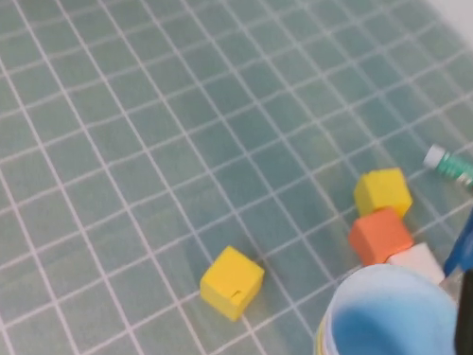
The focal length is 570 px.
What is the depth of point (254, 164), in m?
0.504
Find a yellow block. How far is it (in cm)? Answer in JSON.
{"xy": [231, 283], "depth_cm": 41.5}
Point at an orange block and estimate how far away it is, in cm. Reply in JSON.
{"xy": [377, 236], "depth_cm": 44.5}
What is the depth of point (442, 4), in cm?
62.8
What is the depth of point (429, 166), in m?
0.520
